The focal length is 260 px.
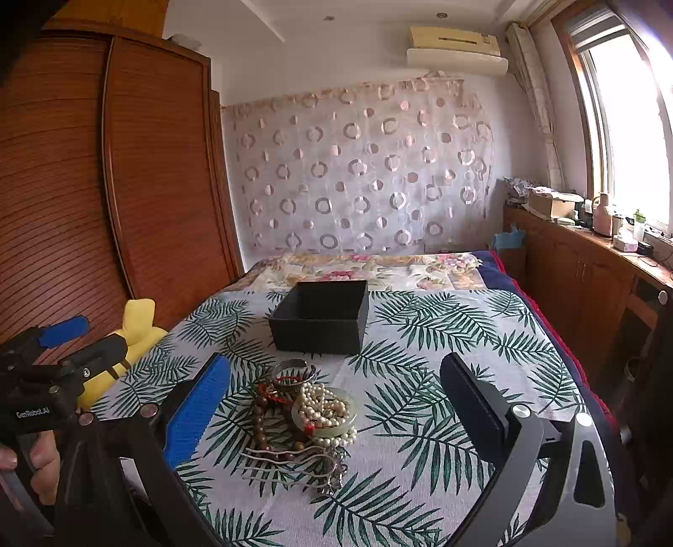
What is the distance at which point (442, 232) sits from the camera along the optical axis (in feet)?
6.759

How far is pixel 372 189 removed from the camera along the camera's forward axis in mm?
2051

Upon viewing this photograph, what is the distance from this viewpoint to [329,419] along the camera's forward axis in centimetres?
23.1

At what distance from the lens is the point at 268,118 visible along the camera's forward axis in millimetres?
1926

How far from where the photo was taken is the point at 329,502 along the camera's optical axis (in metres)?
0.162

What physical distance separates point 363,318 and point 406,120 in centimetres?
202.1

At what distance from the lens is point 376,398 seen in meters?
0.272

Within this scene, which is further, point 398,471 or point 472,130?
point 472,130

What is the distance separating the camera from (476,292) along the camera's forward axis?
45.4 cm

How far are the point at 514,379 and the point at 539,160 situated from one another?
225.1cm

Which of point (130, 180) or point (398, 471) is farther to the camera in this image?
point (130, 180)

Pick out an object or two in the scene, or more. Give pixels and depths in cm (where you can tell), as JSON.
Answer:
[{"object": "leaf-print bedspread", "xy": [442, 337], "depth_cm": 35.3}, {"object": "silver metal cuff bangle", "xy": [295, 370]}, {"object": "pale green jade bangle", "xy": [349, 423]}, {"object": "wavy silver hair fork", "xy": [327, 461], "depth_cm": 19.9}, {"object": "red cord bracelet", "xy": [274, 394]}, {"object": "square black cardboard box", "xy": [321, 321], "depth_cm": 33.2}]

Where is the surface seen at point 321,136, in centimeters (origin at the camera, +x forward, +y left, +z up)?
(193.6, 11.2, 123.5)

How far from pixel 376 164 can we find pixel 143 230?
176.3 centimetres

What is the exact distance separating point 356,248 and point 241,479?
2.168 metres

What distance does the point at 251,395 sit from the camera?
0.292 m

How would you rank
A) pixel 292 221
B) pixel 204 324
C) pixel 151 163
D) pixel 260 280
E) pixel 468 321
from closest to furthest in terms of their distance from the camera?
1. pixel 468 321
2. pixel 204 324
3. pixel 151 163
4. pixel 260 280
5. pixel 292 221

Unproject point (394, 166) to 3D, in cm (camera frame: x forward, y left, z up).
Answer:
(193.4, -48.6, 95.6)
